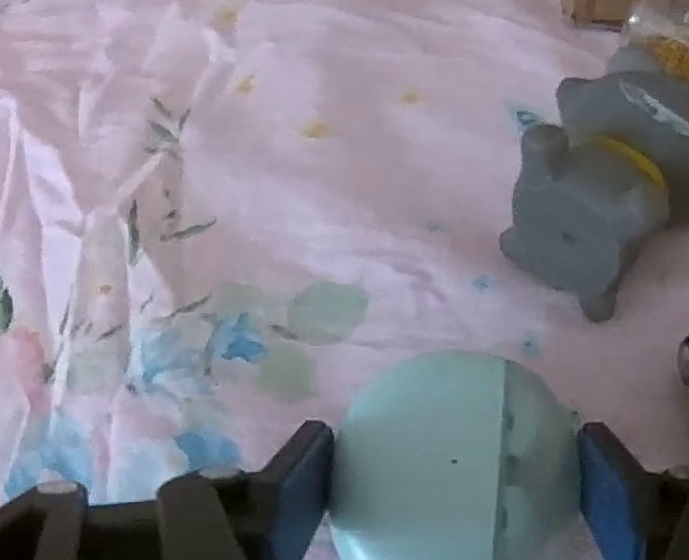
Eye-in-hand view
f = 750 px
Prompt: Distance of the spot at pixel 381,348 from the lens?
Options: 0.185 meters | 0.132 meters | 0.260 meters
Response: 0.185 meters

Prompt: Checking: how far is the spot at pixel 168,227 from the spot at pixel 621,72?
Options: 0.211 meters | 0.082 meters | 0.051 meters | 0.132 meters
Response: 0.132 meters

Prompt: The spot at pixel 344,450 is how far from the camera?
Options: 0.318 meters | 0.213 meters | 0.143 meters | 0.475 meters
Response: 0.143 meters

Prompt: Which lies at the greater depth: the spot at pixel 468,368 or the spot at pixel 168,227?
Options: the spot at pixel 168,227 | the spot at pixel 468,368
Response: the spot at pixel 168,227

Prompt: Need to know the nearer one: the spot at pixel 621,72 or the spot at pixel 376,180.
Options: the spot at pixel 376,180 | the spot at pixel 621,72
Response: the spot at pixel 621,72

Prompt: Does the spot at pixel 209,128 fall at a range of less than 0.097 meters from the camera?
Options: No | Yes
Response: No

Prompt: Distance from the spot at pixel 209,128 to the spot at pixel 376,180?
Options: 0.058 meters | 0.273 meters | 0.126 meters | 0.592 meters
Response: 0.058 meters

